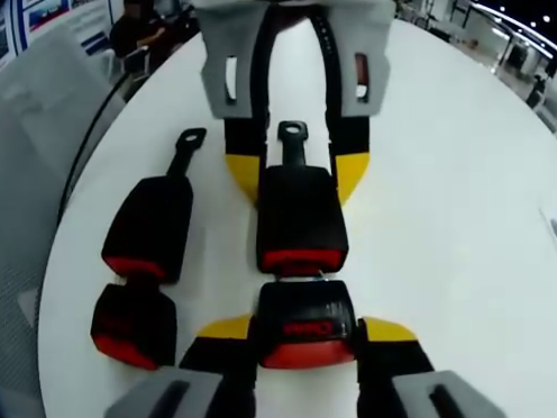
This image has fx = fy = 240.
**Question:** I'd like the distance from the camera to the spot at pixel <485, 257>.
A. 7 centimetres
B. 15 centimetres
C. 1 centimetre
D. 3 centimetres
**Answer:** B.

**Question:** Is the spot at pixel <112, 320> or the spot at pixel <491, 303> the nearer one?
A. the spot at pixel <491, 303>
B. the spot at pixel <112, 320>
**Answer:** B.

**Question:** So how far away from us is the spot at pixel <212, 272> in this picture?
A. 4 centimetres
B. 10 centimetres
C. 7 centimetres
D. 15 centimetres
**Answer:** D.

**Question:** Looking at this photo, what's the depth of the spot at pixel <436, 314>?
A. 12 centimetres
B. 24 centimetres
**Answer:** A.

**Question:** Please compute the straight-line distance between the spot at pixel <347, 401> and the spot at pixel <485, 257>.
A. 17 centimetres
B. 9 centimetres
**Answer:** A.

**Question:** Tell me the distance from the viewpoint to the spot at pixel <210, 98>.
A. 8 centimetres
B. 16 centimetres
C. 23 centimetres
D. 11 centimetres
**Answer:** D.

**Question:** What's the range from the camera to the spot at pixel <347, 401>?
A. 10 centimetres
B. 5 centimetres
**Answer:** A.

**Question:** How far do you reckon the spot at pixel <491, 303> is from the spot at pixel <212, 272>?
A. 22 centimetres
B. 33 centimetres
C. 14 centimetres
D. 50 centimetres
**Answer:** A.

